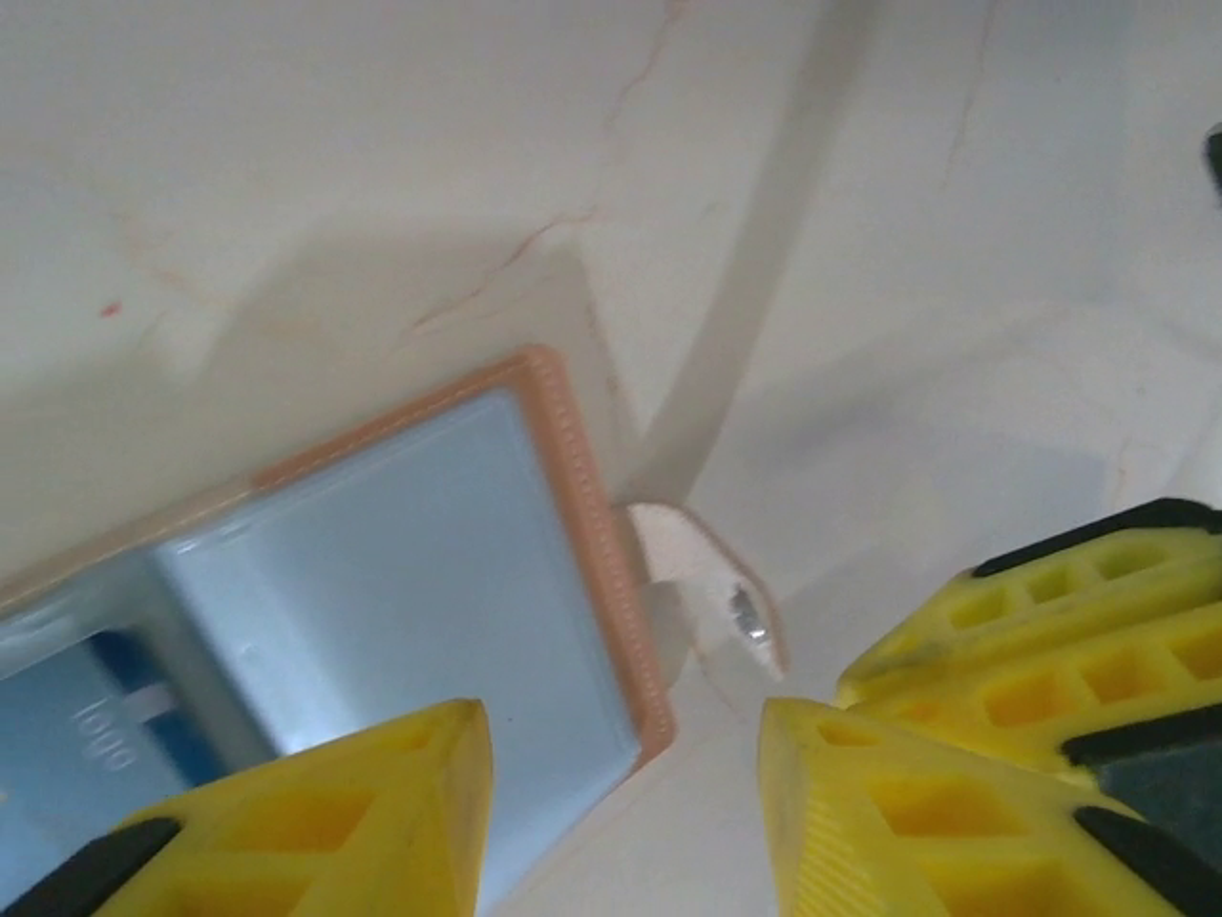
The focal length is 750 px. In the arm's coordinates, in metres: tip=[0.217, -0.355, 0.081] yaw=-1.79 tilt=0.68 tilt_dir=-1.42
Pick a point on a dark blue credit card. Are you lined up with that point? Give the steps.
Dark blue credit card: pixel (104, 744)
Where the gripper would land if lowered vertically: (447, 603)
Error right in the picture ≈ -0.054 m
Error up in the picture ≈ -0.008 m
Picture right, in the arm's axes = (cos(yaw), sin(yaw)) = (cos(-1.79), sin(-1.79)) = (-0.217, -0.976)
Picture up, in the arm's axes = (-sin(yaw), cos(yaw)) = (0.976, -0.217)
Move = error right × picture right + error up × picture up = -0.054 × (-0.217, -0.976) + (-0.008) × (0.976, -0.217) = (0.004, 0.054) m
Target = tip + move = (0.217, -0.355) + (0.004, 0.054) = (0.221, -0.301) m
Length of the move = √(0.004² + 0.054²) = 0.054 m
Lined up (within 0.02 m)? 0.054 ≥ 0.02, so no
